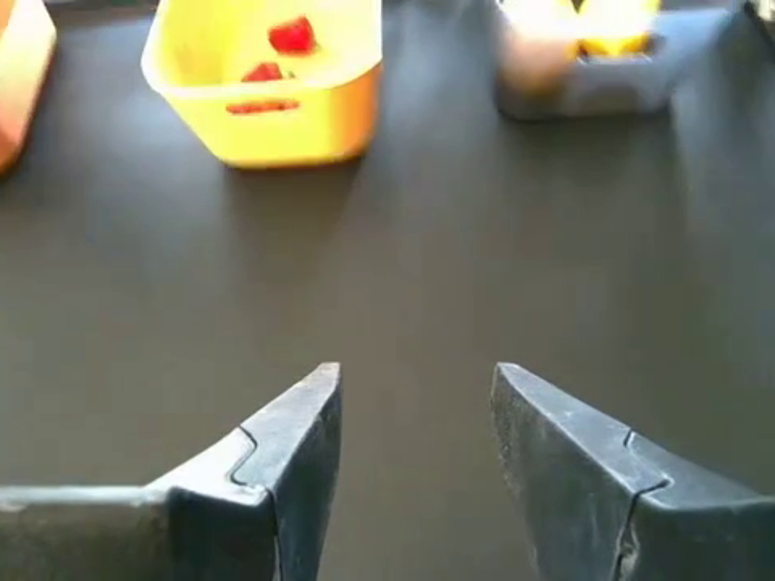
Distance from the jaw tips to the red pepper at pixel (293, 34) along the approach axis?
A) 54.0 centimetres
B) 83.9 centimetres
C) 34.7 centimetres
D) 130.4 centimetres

C

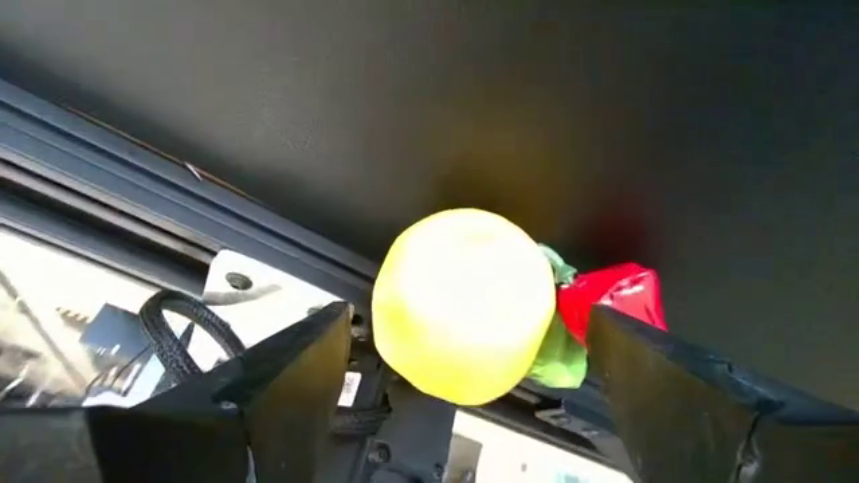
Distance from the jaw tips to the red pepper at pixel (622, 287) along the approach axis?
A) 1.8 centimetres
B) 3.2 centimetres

A

